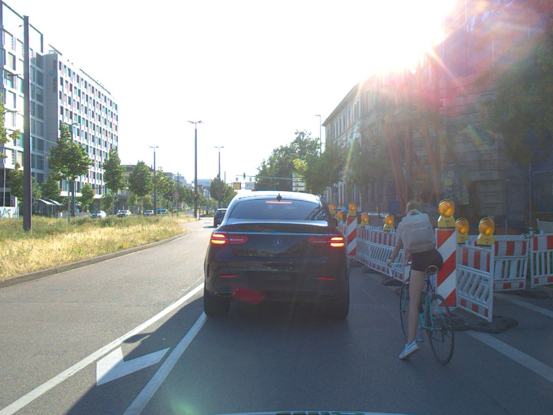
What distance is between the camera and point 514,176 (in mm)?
18221

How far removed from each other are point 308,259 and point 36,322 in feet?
12.0

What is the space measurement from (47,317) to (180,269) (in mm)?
6032

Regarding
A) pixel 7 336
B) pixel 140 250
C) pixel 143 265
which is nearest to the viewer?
pixel 7 336

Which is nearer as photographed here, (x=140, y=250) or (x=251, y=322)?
(x=251, y=322)

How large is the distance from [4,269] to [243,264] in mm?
6732

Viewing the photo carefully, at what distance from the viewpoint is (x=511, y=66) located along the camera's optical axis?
11.7 metres

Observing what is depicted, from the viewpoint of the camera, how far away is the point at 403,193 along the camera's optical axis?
15.9 metres

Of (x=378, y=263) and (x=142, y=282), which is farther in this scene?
(x=378, y=263)

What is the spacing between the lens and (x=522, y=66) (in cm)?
1205

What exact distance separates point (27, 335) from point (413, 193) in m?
11.4

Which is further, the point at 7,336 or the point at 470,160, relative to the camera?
the point at 470,160

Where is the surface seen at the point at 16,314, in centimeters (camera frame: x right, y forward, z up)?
(-362, 789, -142)

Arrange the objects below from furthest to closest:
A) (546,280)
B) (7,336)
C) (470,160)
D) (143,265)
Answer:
(470,160) > (143,265) > (546,280) > (7,336)

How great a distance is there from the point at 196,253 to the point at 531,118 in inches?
433

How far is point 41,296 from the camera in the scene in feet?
31.0

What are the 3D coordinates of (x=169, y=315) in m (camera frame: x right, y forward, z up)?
(-1.52, 8.00, -1.46)

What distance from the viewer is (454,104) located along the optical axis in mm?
17008

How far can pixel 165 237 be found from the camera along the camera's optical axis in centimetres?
2496

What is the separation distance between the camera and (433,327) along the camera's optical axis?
19.2 ft

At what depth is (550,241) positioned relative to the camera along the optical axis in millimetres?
10323

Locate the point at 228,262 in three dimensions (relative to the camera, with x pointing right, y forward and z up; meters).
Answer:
(-0.61, 7.04, -0.66)

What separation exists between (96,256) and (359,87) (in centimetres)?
3986
